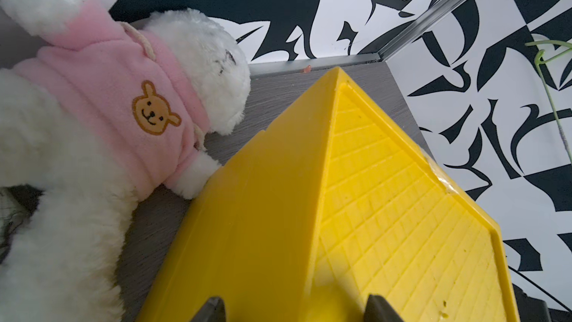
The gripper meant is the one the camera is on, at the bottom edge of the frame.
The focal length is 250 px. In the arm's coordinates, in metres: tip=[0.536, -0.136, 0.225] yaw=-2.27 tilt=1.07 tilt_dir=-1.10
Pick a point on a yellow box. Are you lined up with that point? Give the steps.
Yellow box: pixel (328, 218)
Where the gripper would land if it went straight down: (291, 311)
Offset right in the image ~ 0.009 m
Offset up in the image ~ 0.031 m
Image right, in the arm's axes = (cos(yaw), sin(yaw)) = (cos(-2.27), sin(-2.27)) = (-0.644, -0.765)
Image up, in the arm's axes = (-sin(yaw), cos(yaw)) = (0.765, -0.644)
Move = offset right * image right + offset up * image up = 0.009 * (-0.644, -0.765) + 0.031 * (0.765, -0.644) = (0.018, -0.027) m
Goal = tip + move = (0.536, -0.136) + (0.018, -0.027) = (0.554, -0.163) m
Length of the move = sqrt(0.018**2 + (-0.027)**2) = 0.032 m
Lined up (within 0.02 m)? 0.032 >= 0.02, so no
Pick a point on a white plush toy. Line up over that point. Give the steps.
White plush toy: pixel (90, 123)
Where the gripper would land if it went straight down: (291, 311)
Offset right in the image ~ -0.092 m
Offset up in the image ~ 0.106 m
Image right, in the arm's axes = (cos(yaw), sin(yaw)) = (cos(-2.27), sin(-2.27)) = (-0.644, -0.765)
Image up, in the arm's axes = (-sin(yaw), cos(yaw)) = (0.765, -0.644)
Move = offset right * image right + offset up * image up = -0.092 * (-0.644, -0.765) + 0.106 * (0.765, -0.644) = (0.140, 0.002) m
Goal = tip + move = (0.536, -0.136) + (0.140, 0.002) = (0.676, -0.134) m
Length of the move = sqrt(0.140**2 + 0.002**2) = 0.140 m
Lined up before the move (within 0.02 m)? 0.140 >= 0.02, so no
